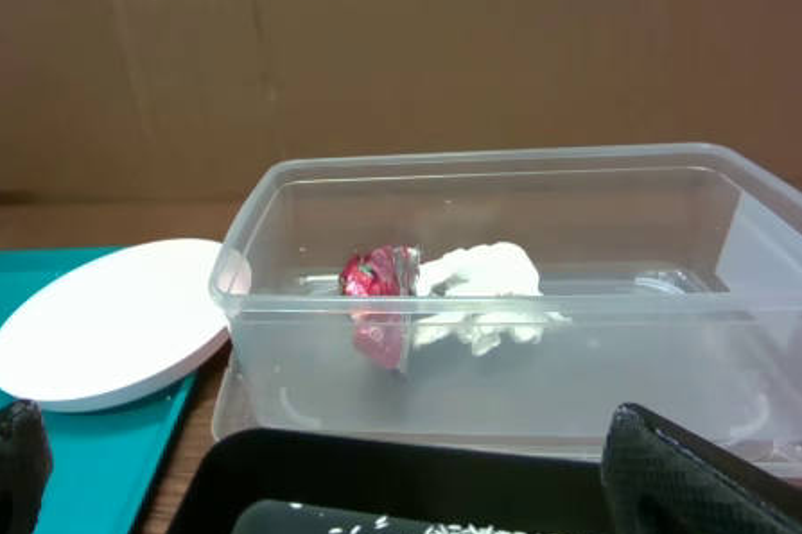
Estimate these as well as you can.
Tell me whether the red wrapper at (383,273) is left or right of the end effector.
right
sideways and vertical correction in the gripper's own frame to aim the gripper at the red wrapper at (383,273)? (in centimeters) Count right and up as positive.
4.0, -13.1
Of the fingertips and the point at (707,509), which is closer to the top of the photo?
the fingertips
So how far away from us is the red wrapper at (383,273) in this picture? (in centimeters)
40.5
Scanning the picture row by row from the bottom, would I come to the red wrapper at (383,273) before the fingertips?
no
